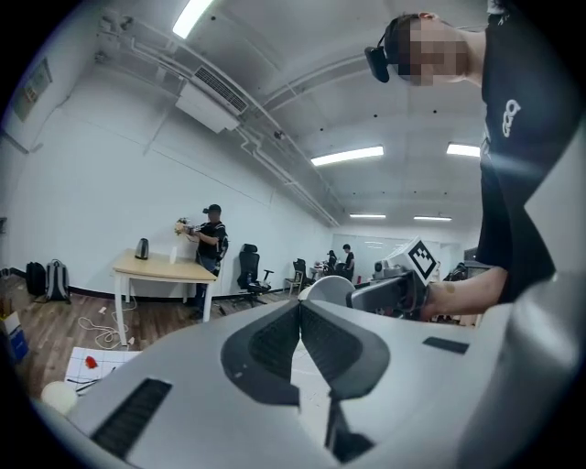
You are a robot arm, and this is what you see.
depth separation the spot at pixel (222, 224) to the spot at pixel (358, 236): 3.63 metres
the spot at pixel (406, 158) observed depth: 2.48 metres
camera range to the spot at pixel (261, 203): 3.06 metres
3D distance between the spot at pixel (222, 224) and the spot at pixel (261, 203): 1.35 metres
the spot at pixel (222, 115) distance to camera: 1.50 metres
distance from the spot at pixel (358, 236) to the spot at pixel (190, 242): 5.58 metres
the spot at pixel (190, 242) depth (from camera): 1.89 metres
